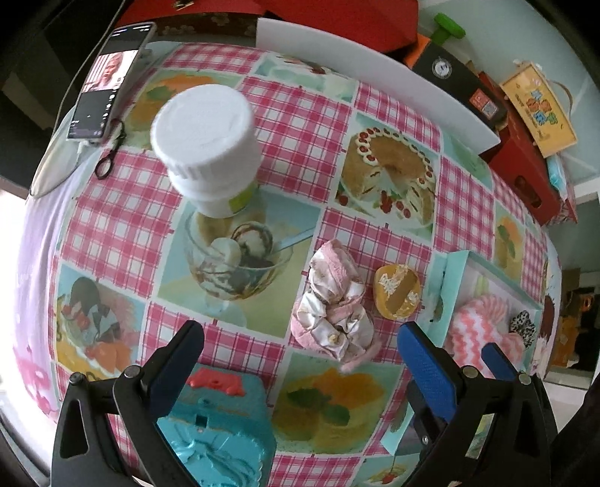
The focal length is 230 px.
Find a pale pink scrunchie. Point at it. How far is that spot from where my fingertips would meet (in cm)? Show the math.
Where the fingertips would meet: pixel (298, 317), depth ≈ 13.1 cm
Pale pink scrunchie: pixel (330, 320), depth ≈ 17.0 cm
Forward = object depth − fingertip depth = 17.0 − 13.1 = 3.9 cm
Right of the fingertips ≈ 2.4 cm
Down from the fingertips ≈ 1.3 cm
Straight-line distance = √(forward² + right² + down²) = √(3.9² + 2.4² + 1.3²) = 4.8 cm
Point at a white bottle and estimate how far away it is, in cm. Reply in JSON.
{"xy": [203, 137], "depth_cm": 8.4}
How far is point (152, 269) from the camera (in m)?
0.17
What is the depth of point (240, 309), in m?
0.18
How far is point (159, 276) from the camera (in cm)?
16.6
